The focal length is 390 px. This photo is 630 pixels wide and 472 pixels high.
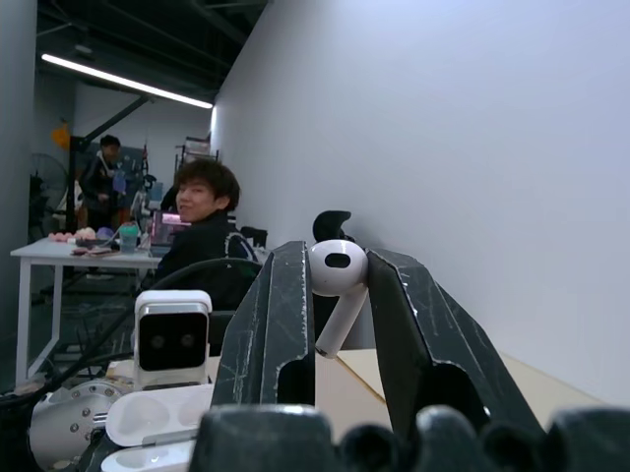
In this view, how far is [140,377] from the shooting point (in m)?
0.216

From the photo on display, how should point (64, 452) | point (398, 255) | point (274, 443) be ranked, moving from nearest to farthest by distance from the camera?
point (274, 443), point (398, 255), point (64, 452)

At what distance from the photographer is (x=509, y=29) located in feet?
2.814

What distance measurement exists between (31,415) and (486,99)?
0.984 meters

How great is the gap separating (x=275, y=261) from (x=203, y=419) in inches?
1.57

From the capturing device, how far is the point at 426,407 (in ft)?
0.207

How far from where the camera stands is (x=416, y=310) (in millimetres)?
67

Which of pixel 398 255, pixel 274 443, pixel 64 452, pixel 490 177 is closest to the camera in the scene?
pixel 274 443

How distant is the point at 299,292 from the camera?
71mm

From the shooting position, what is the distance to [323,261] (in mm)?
98

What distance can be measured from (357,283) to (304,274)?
2.7cm

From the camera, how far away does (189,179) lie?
1201 mm

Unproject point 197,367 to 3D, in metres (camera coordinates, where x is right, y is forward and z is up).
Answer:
(-0.066, 0.226, -0.078)

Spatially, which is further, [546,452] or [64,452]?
[64,452]

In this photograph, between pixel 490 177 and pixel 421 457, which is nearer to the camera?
pixel 421 457

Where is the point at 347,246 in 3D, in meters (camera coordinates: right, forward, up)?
(0.010, 0.101, -0.003)

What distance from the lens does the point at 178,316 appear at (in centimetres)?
21.6

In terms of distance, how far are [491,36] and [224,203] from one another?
0.858 metres

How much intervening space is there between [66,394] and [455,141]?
959mm

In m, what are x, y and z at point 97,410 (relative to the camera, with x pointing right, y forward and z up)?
(-0.151, 0.272, -0.126)

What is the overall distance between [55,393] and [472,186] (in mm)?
891

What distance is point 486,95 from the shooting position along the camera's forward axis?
900 millimetres

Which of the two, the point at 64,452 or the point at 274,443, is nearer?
the point at 274,443
